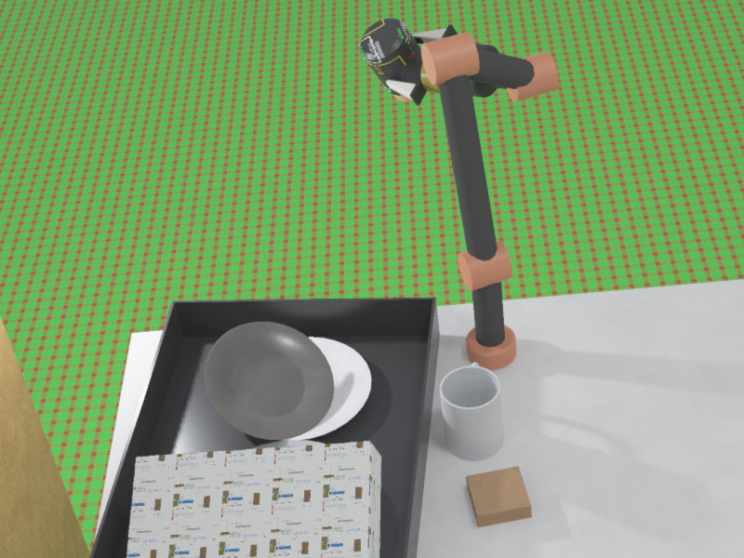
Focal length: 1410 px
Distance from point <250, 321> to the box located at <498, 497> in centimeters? approx. 51 centimeters
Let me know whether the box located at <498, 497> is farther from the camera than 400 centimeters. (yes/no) no
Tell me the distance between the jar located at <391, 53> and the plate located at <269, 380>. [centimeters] approx. 50 centimeters
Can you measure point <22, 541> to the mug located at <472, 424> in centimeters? approx. 78 centimeters
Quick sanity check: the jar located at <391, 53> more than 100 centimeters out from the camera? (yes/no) yes
